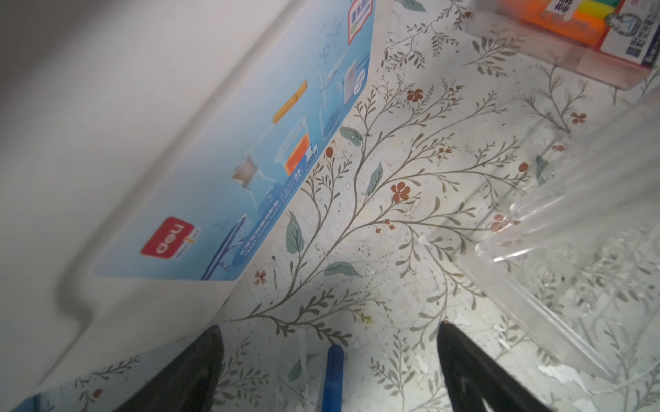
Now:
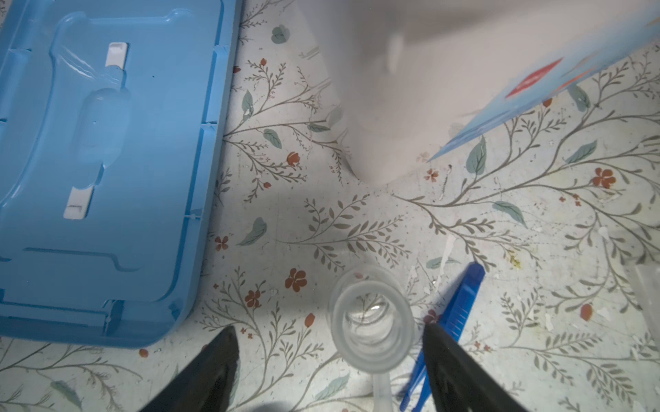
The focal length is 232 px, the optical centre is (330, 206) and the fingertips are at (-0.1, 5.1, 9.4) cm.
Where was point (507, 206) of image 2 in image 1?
[337, 266]
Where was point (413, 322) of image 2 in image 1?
out of view
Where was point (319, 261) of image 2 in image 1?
out of view
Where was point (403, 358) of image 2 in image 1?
out of view
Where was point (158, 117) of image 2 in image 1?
out of view
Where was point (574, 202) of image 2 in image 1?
[388, 227]
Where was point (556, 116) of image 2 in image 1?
[342, 160]
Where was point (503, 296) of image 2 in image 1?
[371, 363]
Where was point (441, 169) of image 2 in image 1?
[266, 266]
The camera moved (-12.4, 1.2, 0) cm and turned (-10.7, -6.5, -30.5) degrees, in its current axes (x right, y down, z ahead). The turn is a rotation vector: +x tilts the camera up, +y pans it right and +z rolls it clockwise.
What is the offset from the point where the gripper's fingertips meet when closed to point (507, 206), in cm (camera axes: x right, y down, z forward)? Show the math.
Same point in image 1: (337, 266)
Lens distortion: small
Corrected for the turn = (337, 266) rotated by (10.7, 6.5, 30.5) degrees = (342, 226)
Shift in x = 342 - 507 = -165 px
Pixels from centre = 342 - 330 = 12 px
Depth = (focal length · move right - pixels from centre · move ahead) / shift = (232 · (-12.4) - 12 · 0) / (-165) = (-2876.8 - 0) / (-165) = -2876.8 / (-165) = 17.4 cm
Right of the camera = (x - centre x) · depth / focal length = (507 - 330) · 17.4 / 232 = 13.3 cm
Down from the camera = (y - centre y) · depth / focal length = (206 - 206) · 17.4 / 232 = 0.0 cm
Offset = (right, down, depth) - fingertips = (13.3, 0.0, 17.4) - (-0.1, 5.1, 9.4) = (13.4, -5.1, 8.0) cm
Would closing now pinch that exact spot? no
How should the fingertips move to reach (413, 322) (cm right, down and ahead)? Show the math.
Same point in image 1: out of view, so can't triangulate
Depth ≈ 9.7 cm
Right of the camera ≈ 3.4 cm
Down from the camera ≈ 4.5 cm
Offset = (right, down, depth) - fingertips = (3.4, 4.5, 9.7) - (-0.1, 5.1, 9.4) = (3.5, -0.6, 0.3) cm
Would closing now pinch that exact spot? maybe
